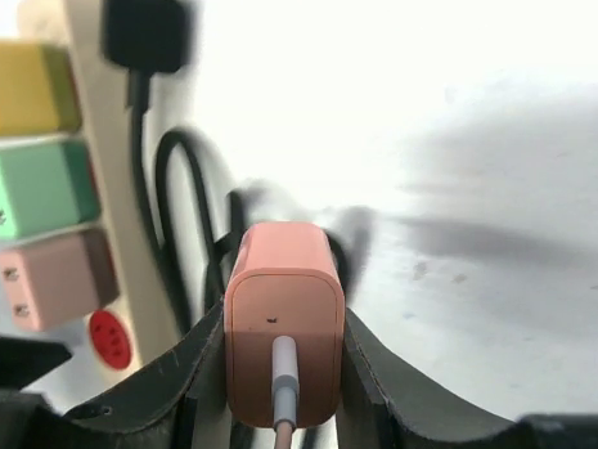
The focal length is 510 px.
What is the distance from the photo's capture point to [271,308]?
0.12 meters

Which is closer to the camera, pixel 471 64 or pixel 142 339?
pixel 471 64

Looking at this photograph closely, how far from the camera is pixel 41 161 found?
0.752 feet

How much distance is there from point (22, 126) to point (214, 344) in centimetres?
16.8

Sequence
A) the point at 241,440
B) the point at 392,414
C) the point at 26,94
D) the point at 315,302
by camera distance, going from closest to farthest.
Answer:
the point at 392,414, the point at 315,302, the point at 26,94, the point at 241,440

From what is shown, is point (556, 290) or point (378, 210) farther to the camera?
point (378, 210)

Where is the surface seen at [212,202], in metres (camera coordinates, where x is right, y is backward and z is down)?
(-0.043, -0.252, -0.011)

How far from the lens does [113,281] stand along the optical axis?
0.26 meters

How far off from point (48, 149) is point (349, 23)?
0.14 metres

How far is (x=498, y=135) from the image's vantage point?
0.564 ft

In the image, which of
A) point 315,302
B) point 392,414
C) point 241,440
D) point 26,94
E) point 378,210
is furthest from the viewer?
point 241,440

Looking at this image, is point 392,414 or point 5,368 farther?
point 5,368

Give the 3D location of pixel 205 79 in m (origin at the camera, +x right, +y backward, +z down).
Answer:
(-0.044, -0.238, -0.067)

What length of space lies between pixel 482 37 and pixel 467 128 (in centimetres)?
2.9

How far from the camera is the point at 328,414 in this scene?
0.12 metres

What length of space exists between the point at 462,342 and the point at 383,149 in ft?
0.26

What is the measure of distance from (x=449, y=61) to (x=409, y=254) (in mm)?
71

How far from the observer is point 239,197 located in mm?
229

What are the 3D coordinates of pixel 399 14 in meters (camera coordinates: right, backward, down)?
(0.035, -0.182, -0.073)

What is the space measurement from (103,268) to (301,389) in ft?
0.56

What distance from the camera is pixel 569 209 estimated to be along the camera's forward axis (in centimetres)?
16.4

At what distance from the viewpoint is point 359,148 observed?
0.20 metres

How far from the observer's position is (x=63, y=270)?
9.33 inches
